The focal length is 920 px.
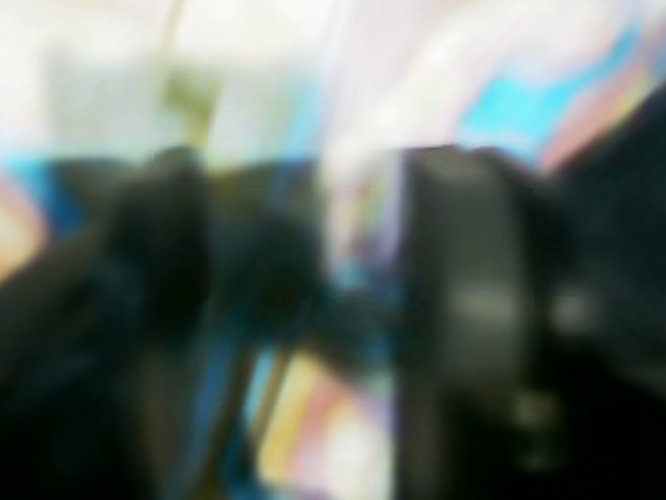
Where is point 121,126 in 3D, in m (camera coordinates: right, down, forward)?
(-0.027, -0.016, 0.118)

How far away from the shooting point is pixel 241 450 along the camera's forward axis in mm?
118

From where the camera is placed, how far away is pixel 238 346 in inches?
4.60

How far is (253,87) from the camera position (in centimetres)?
12.1

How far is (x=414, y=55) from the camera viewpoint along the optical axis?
123mm

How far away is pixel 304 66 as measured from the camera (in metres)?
0.121

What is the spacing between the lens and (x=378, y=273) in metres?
0.116

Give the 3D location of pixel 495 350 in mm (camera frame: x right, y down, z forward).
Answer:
(16, 10, 89)

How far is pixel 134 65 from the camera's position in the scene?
118mm

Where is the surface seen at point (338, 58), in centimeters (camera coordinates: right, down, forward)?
(0.1, -2.5, 12.2)

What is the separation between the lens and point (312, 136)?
0.400ft

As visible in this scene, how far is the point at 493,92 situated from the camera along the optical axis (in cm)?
12.5
